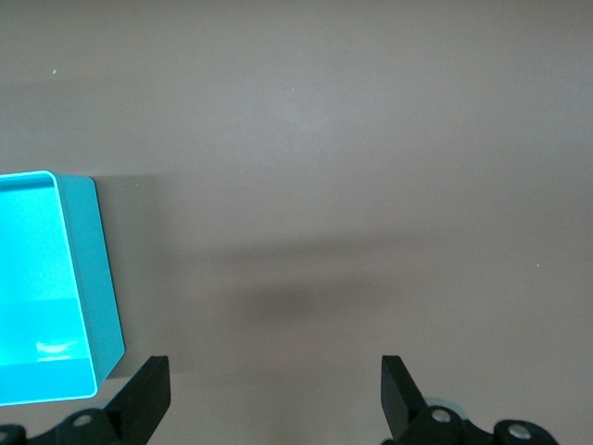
range to the spot at (443,273): 57.7 cm
camera depth of the spot at (307,138): 54.4 cm
depth at the spot at (295,254): 57.4 cm
